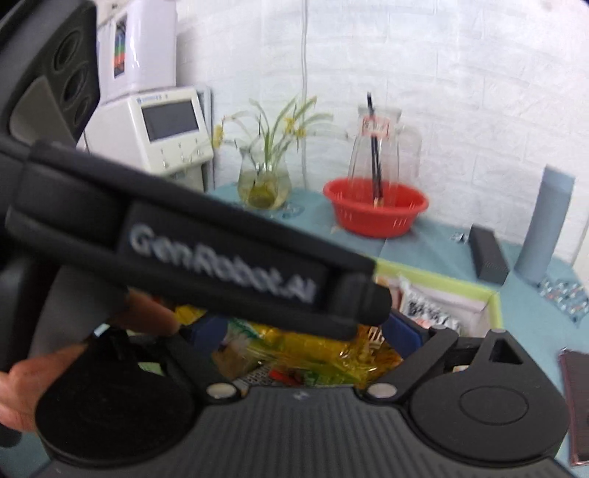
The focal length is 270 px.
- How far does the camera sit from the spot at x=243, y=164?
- Around 53.0 centimetres.
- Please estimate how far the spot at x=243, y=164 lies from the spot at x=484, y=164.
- Around 47.6 centimetres.
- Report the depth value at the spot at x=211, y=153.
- Around 70.4 centimetres.
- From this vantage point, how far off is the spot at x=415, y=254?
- Around 39.8 centimetres.
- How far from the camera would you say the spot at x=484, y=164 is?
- Around 42.3 centimetres.
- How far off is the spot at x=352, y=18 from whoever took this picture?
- Around 41.2 centimetres.
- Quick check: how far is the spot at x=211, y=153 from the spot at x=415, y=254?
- Around 59.2 centimetres.
